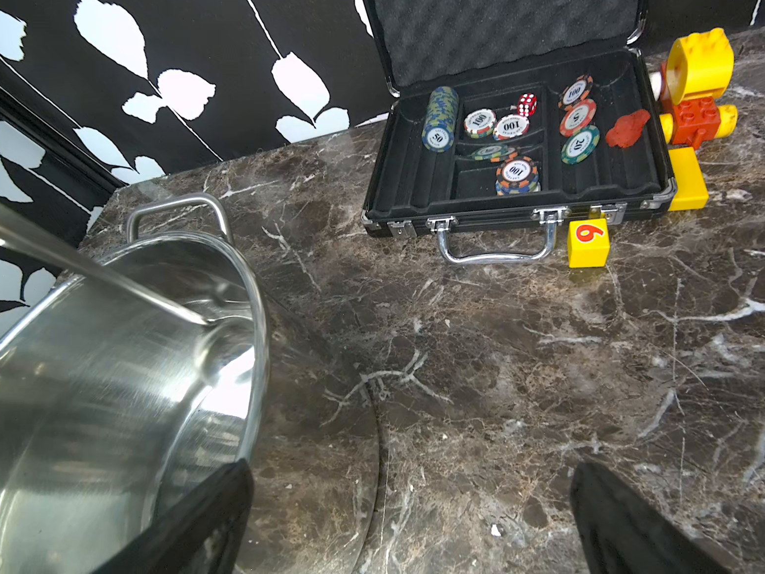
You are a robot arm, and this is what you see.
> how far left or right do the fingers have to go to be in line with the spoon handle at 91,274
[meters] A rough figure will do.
Left 0.22 m.
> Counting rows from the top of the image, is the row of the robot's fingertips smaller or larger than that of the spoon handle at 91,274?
Larger.
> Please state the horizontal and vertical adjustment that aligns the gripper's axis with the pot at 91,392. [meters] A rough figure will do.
Left 0.26 m / down 0.10 m.
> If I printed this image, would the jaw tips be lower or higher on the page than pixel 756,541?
Higher.
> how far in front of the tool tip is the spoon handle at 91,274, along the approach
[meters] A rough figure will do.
0.14 m.
